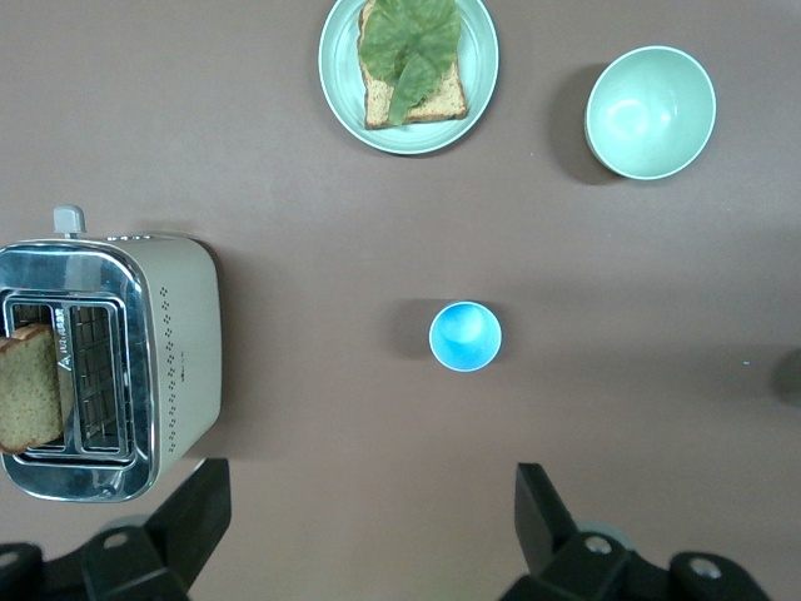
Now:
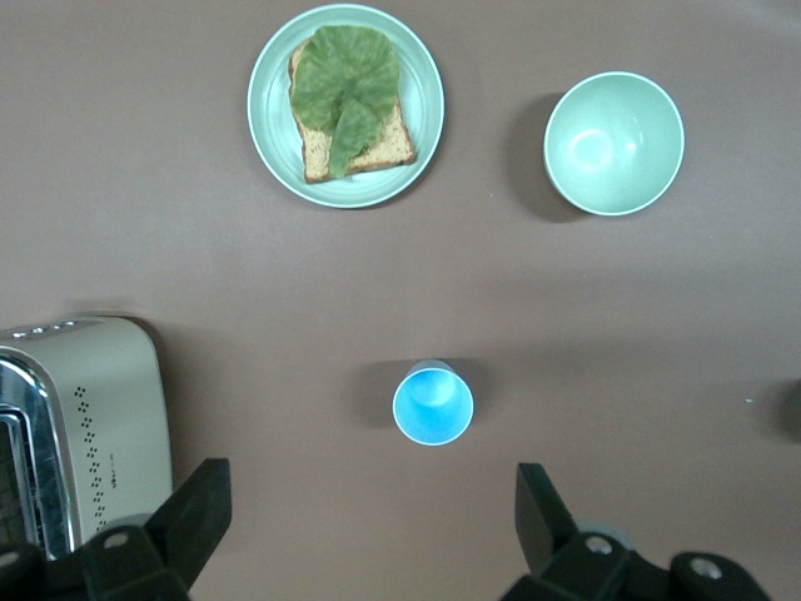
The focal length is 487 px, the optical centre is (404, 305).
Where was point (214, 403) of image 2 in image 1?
[263, 324]
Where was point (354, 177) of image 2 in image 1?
[410, 126]
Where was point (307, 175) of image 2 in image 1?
[367, 121]
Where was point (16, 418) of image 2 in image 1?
[115, 306]
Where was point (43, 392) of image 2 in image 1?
[137, 286]
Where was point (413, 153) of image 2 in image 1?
[465, 108]
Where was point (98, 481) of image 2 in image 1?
[172, 372]
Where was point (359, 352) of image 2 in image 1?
[399, 288]
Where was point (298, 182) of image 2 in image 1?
[358, 127]
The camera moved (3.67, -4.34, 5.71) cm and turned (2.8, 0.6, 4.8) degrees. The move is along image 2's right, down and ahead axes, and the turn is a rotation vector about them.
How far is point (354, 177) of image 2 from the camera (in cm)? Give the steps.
In image 1: (410, 126)
Lens distortion: small
Without the rotation = (410, 126) rotated by (-2.8, -0.6, -4.8) degrees = (391, 153)
Shift in x = 391 − 354 = 37 px
Pixels from centre = 391 − 404 = -13 px
Depth = (focal length × move right − pixels from centre × move ahead) ÷ shift = (487 × 3.67 − (-13) × 5.71) ÷ 37 = (1787.29 − (-74.23)) ÷ 37 = 1861.52 ÷ 37 = 50.3 cm
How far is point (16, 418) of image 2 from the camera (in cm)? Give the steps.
In image 1: (115, 306)
Lens distortion: small
Without the rotation = (115, 306) rotated by (-2.8, -0.6, -4.8) degrees = (109, 355)
Shift in x = 109 − 16 = 93 px
Pixels from centre = 109 − 404 = -295 px
Depth = (focal length × move right − pixels from centre × move ahead) ÷ shift = (487 × 3.67 − (-295) × 5.71) ÷ 93 = (1787.29 − (-1684.45)) ÷ 93 = 3471.74 ÷ 93 = 37.3 cm
